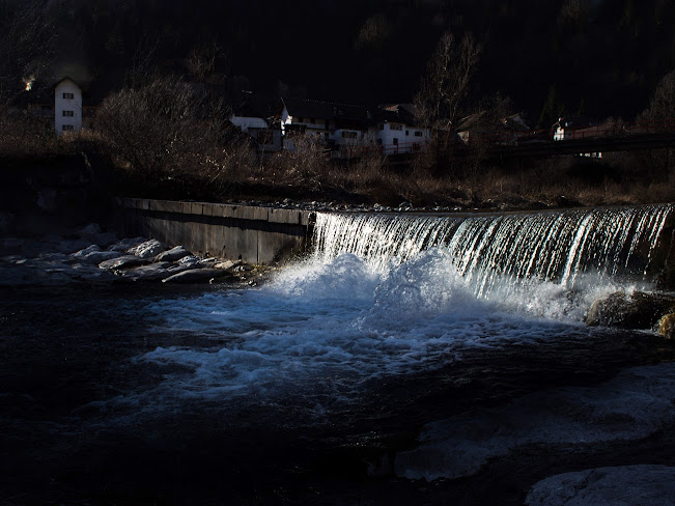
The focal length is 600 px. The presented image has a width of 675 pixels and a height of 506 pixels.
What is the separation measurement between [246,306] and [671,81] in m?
46.1

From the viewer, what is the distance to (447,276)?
30.1ft

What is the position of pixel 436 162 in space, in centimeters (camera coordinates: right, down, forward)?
(532, -491, 3297)

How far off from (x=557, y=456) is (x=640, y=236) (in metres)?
5.29

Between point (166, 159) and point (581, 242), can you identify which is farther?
point (166, 159)

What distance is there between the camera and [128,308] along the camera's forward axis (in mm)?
9106

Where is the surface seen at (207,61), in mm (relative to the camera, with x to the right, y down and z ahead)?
(-15887, -23446, 73224)

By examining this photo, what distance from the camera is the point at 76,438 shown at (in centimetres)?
433

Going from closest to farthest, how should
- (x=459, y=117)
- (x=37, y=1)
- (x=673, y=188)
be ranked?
1. (x=673, y=188)
2. (x=37, y=1)
3. (x=459, y=117)

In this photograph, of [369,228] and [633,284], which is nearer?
[633,284]

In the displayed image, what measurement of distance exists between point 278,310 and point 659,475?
232 inches

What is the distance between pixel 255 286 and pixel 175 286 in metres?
1.58

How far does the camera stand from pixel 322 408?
4985mm

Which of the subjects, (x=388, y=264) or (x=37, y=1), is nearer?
(x=388, y=264)

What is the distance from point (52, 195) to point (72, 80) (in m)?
45.5

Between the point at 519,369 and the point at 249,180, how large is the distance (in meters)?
16.1

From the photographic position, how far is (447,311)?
859 centimetres

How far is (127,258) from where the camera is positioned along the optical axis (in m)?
13.5

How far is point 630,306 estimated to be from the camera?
7691 mm

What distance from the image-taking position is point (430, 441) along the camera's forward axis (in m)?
4.28

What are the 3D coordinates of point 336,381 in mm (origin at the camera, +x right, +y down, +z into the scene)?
(-11, 1197, 5643)

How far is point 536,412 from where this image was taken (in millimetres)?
4796

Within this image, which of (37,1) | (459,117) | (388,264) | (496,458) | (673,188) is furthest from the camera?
(459,117)
